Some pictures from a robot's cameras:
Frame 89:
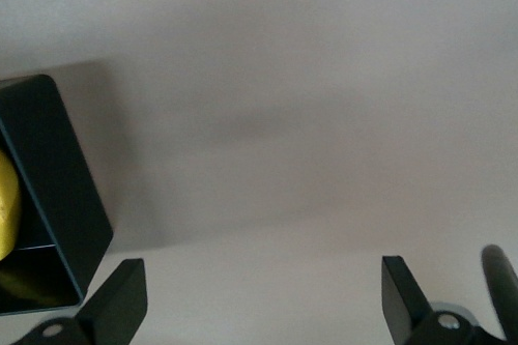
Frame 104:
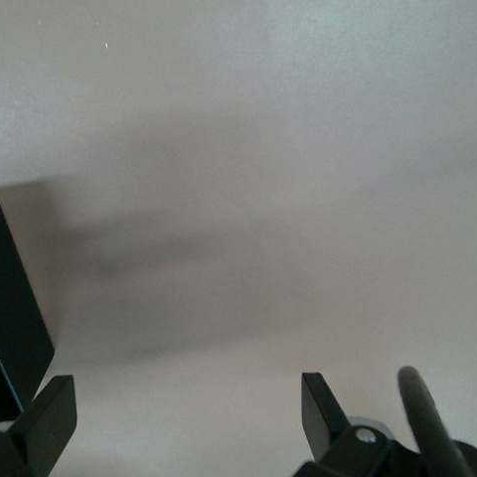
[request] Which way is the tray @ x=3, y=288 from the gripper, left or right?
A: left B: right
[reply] A: left
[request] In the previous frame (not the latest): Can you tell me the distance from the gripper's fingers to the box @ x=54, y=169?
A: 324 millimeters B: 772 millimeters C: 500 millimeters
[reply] A: 324 millimeters
